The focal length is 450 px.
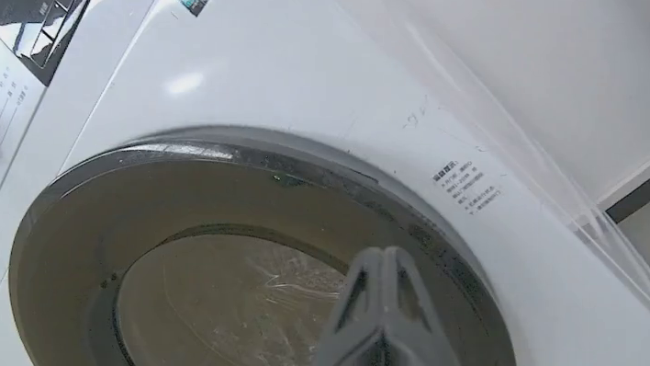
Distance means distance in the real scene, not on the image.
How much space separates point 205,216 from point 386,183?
15.4cm

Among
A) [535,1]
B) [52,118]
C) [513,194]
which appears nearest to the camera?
[513,194]

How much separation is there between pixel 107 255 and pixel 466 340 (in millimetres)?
327

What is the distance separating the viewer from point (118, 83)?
0.38 meters

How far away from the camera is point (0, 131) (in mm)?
428

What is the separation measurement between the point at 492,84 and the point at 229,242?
1.852 feet

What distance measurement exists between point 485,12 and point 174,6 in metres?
0.57

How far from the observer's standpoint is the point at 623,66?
29.20 inches

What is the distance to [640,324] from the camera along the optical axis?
366 mm

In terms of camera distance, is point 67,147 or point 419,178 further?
point 67,147

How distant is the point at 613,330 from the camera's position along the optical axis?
0.37 m

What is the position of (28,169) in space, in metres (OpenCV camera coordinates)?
(-0.266, -0.011, 0.436)

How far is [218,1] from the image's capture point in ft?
1.10

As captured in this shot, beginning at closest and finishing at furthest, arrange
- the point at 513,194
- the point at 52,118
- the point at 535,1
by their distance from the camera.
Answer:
1. the point at 513,194
2. the point at 52,118
3. the point at 535,1

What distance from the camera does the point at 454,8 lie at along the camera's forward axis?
29.90 inches

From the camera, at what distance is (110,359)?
1.658ft

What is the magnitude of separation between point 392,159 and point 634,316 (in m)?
0.26

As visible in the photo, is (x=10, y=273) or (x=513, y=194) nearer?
(x=513, y=194)

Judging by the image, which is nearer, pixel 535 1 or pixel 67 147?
pixel 67 147

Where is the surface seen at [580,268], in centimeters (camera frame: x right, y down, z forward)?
(21.3, 7.0, 35.3)

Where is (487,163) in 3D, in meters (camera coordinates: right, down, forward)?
(0.121, -0.015, 0.332)

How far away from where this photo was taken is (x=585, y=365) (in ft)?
1.29

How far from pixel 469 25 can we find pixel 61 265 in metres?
0.67
